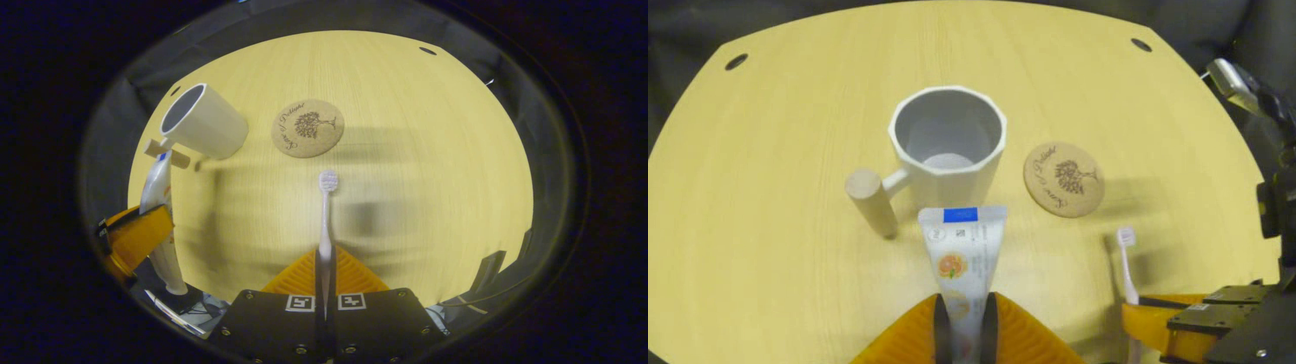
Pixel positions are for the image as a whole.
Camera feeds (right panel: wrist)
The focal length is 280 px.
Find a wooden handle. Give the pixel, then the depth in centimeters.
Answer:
(871,202), 17.0 centimeters

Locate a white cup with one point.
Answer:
(948, 150)

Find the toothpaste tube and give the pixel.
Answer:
(962, 255)

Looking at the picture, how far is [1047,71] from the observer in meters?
0.39

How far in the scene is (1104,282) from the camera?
237mm

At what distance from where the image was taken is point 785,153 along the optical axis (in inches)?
11.39

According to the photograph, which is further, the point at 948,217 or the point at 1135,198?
the point at 1135,198

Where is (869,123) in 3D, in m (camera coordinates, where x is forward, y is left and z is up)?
(0.318, 0.126, 0.082)

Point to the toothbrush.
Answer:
(1127,262)

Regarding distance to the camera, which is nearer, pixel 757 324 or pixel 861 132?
pixel 757 324

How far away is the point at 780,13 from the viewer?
18.01 inches

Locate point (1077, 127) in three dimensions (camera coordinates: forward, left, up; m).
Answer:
(0.336, -0.139, 0.081)

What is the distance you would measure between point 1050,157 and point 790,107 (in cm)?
37.1

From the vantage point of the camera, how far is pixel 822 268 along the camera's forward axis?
0.749ft

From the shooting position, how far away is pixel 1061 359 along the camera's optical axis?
76 mm

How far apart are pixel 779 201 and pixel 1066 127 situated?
0.37 m

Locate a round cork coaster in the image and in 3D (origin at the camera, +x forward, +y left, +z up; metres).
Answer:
(1063, 179), at (0.289, -0.100, 0.003)

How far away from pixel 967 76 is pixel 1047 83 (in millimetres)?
121

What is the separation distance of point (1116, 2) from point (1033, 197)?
2.319 ft

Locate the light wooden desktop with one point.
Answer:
[774, 214]

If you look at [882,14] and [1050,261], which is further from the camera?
[882,14]

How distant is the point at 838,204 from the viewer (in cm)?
26.3

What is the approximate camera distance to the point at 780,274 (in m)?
0.22
